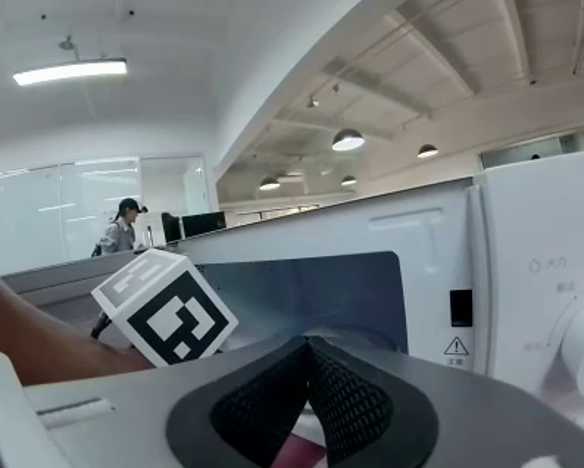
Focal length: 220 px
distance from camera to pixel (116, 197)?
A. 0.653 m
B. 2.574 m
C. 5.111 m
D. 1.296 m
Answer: B
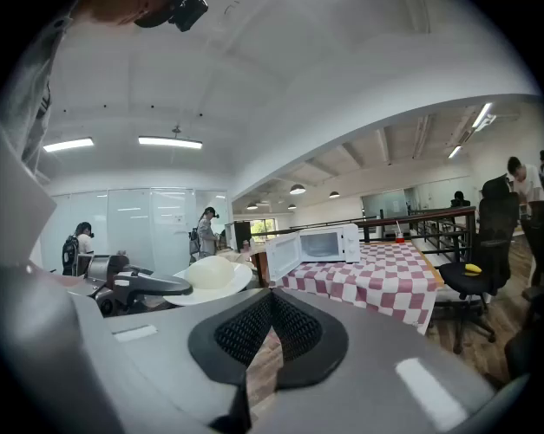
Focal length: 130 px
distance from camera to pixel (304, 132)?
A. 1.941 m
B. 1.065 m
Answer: A
